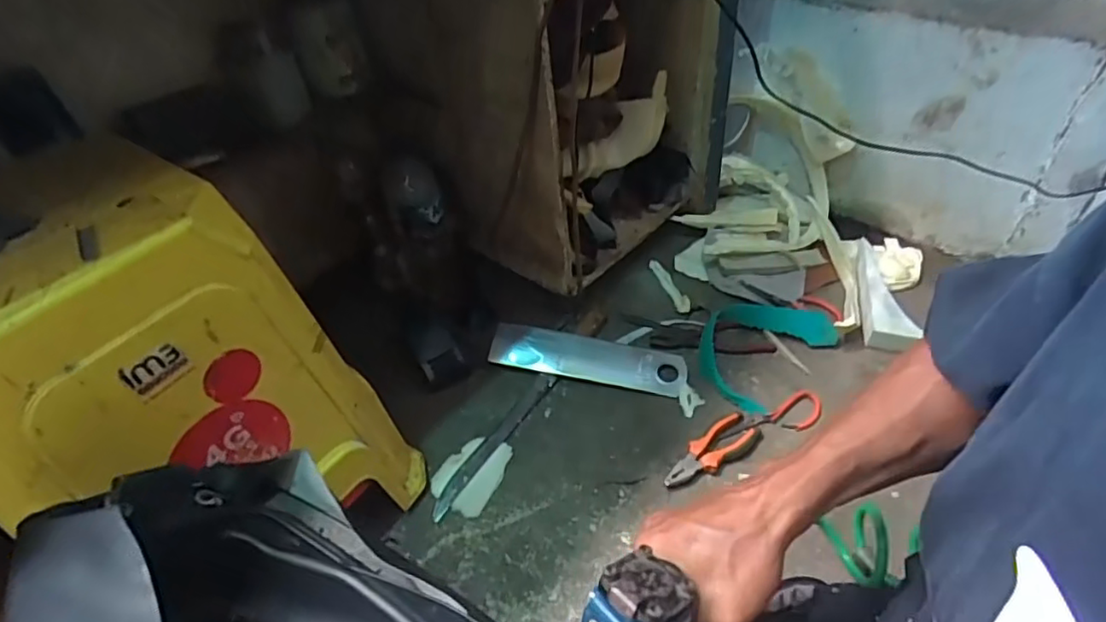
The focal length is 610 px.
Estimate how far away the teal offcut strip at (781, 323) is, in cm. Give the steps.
Opposite edges: (699, 342), (838, 342)
Physical size parallel to the image plane ≈ 21.7 cm
Size in pixels = 838 - 699 = 139 px
Depth = focal length · physical size / size in pixels = 610 · 21.7 / 139 = 95.2 cm
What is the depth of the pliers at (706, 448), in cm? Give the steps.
Opposite edges: (663, 484), (758, 424)
Physical size parallel to the image plane ≈ 15.3 cm
Size in pixels = √((758 - 663)² + (484 - 424)²) = 112 px
Depth = focal length · physical size / size in pixels = 610 · 15.3 / 112 = 83.3 cm
